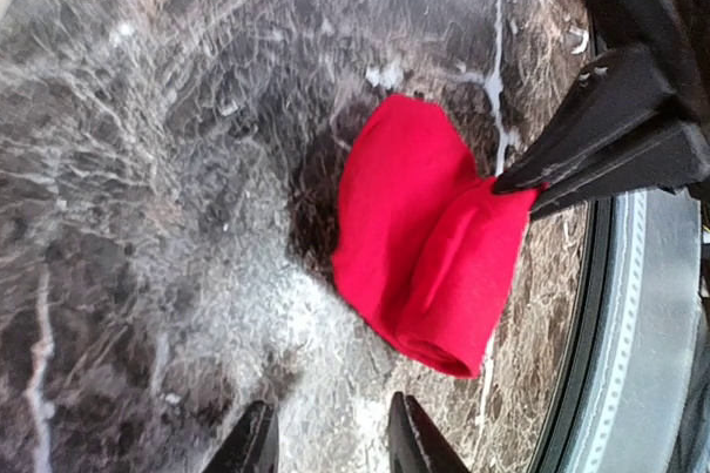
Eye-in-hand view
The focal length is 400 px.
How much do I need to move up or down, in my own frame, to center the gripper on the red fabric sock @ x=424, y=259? up: 0.016 metres
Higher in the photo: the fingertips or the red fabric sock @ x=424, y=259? the red fabric sock @ x=424, y=259
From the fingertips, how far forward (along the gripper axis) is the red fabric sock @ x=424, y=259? 0.047 metres
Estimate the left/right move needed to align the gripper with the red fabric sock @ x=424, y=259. right: 0.030 metres
